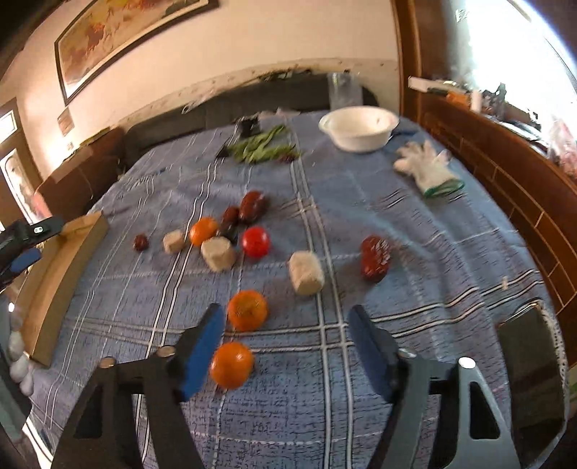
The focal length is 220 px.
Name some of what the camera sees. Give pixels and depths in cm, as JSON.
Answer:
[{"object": "orange", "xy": [231, 364], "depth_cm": 12.6}, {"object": "red tomato", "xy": [255, 241], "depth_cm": 21.4}, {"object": "blue plaid tablecloth", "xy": [414, 224], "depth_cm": 21.4}, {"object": "dried date", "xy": [375, 258], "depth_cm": 17.8}]

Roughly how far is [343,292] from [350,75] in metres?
0.486

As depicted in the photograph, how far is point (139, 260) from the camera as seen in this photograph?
0.258m

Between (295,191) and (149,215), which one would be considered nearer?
(295,191)

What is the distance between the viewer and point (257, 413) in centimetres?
12.3

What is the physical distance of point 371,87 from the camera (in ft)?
3.715

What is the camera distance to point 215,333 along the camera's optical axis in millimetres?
95

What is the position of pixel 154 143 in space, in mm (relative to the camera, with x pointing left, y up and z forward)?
(960, 782, 1297)

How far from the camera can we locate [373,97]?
105.8cm

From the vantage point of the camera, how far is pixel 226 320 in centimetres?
18.2

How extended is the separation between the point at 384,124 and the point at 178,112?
1436 millimetres

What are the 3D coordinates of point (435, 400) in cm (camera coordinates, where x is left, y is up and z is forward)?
(-10.7, -10.8, 10.3)

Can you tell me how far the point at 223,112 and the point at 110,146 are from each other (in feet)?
3.462

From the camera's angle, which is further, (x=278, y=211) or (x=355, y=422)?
(x=278, y=211)

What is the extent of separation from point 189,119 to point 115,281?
1390 mm

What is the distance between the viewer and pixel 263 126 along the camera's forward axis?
56.0 cm

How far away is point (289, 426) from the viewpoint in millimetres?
114
